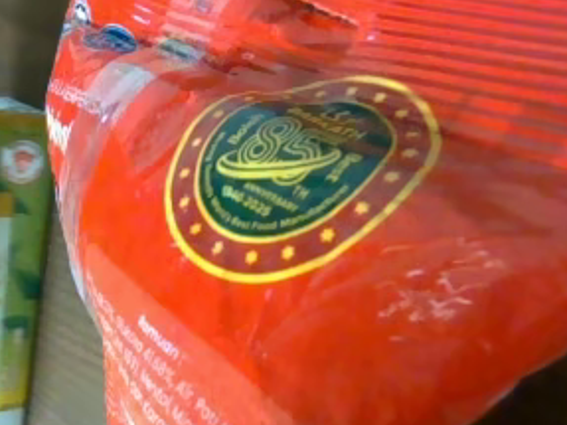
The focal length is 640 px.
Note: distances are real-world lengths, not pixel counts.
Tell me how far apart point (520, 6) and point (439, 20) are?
1.2 centimetres

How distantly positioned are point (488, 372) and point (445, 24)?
6.1 centimetres

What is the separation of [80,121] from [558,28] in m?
0.08

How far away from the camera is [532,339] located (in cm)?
7.4

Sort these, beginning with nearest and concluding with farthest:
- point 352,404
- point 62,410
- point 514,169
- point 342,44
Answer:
point 352,404 → point 514,169 → point 342,44 → point 62,410

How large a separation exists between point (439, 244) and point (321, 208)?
0.01m

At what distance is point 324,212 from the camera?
0.08 metres

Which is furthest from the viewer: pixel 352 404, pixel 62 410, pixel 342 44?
pixel 62 410

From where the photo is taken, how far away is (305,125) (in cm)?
9.4

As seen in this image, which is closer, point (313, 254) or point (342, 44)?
point (313, 254)

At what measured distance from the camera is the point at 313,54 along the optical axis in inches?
4.64

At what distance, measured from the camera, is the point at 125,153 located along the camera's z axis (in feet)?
0.33

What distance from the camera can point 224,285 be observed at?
7.8cm

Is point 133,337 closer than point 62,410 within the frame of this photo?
Yes

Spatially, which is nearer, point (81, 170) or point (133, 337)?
point (133, 337)

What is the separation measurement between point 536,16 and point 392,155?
3.3 centimetres

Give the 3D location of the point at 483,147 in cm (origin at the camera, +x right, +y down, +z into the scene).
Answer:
(2.9, -0.9, 10.0)

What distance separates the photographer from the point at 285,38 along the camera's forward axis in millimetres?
121

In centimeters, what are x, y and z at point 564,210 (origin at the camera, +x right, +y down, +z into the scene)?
(3.5, 0.0, 8.7)

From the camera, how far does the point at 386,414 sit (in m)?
0.07

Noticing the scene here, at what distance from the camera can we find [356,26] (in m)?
0.12

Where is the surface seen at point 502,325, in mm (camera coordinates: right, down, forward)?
(24, 12, 73)
